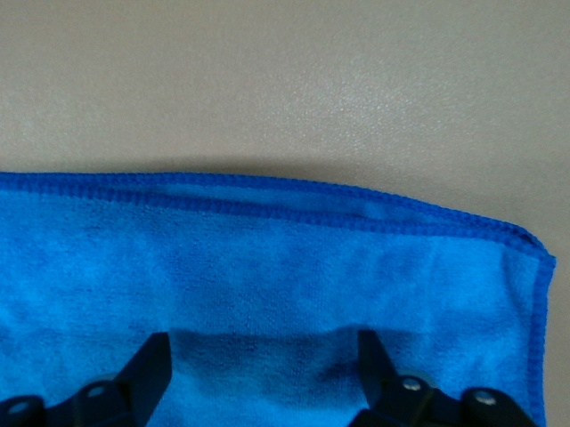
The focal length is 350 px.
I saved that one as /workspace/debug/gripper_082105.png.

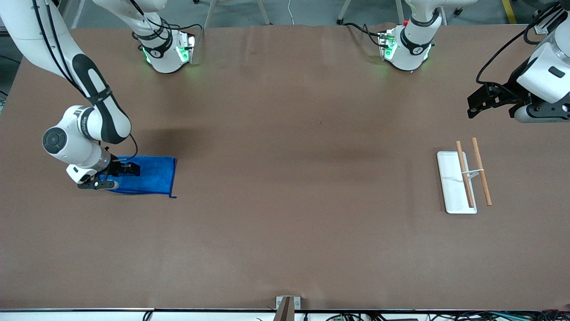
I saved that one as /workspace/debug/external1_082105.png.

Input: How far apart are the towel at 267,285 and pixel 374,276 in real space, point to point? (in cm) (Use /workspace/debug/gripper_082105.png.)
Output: Roughly 4.6 cm
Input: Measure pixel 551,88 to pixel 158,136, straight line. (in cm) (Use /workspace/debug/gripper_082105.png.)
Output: Roughly 16.3 cm
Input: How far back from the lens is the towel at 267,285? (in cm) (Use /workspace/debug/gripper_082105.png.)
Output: Roughly 14.9 cm
